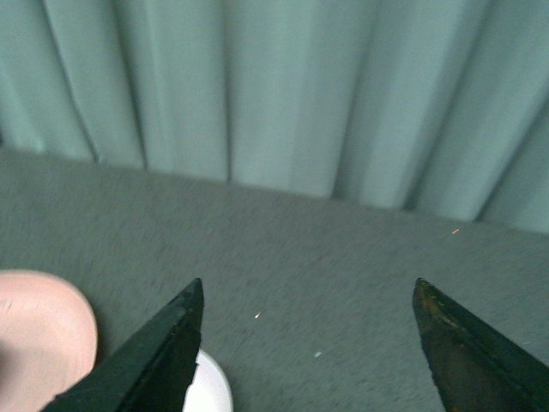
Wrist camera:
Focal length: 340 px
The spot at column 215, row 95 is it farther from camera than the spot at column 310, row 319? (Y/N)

Y

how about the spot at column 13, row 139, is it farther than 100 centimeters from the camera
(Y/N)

N

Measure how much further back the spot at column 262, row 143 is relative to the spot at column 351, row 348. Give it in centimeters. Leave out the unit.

16

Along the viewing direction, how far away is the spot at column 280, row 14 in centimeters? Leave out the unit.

39

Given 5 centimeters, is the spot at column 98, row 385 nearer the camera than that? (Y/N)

N

